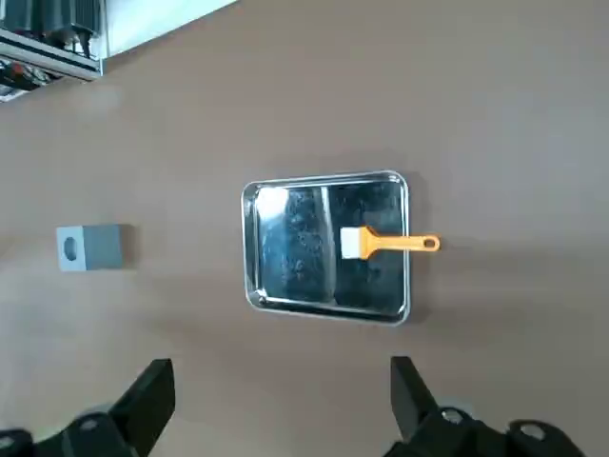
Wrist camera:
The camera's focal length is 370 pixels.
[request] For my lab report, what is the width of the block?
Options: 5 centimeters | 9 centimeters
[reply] 9 centimeters
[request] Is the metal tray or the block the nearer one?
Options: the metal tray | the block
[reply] the metal tray
